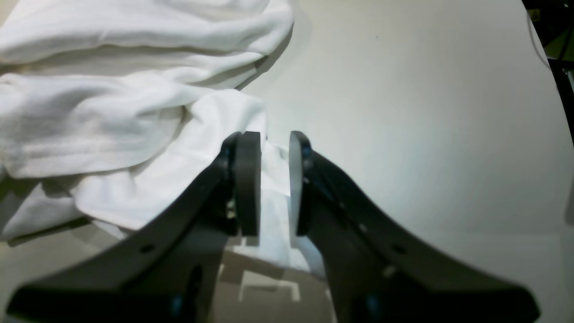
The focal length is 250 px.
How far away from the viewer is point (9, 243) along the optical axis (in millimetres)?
165

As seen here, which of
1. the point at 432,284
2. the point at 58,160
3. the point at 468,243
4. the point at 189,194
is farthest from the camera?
the point at 468,243

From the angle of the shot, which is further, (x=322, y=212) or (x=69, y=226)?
(x=69, y=226)

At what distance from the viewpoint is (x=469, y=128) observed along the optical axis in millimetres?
219

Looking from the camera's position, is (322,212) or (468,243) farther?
(468,243)

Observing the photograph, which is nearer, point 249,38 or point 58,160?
point 58,160

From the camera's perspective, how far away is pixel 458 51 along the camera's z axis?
0.240 meters

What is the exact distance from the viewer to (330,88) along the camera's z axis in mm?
219

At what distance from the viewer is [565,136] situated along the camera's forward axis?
225mm

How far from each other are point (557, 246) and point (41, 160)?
14.67 inches

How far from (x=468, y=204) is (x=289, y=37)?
0.700 feet

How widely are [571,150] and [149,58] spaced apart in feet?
1.219

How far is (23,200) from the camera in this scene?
159 millimetres

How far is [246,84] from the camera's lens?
21.3cm

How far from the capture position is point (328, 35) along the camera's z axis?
23.4 centimetres

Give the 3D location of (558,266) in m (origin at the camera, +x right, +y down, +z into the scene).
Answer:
(0.217, 0.084, 0.193)

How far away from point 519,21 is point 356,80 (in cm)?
20.2

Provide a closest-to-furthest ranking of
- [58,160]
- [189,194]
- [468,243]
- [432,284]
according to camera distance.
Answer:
[432,284] < [189,194] < [58,160] < [468,243]

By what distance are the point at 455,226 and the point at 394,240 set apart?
17.7 cm

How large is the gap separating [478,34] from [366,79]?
0.443ft

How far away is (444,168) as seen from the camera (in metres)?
0.208

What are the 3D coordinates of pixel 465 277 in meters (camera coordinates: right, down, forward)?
(0.034, 0.022, 0.047)

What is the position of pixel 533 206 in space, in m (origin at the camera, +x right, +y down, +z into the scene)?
(0.207, 0.037, 0.204)
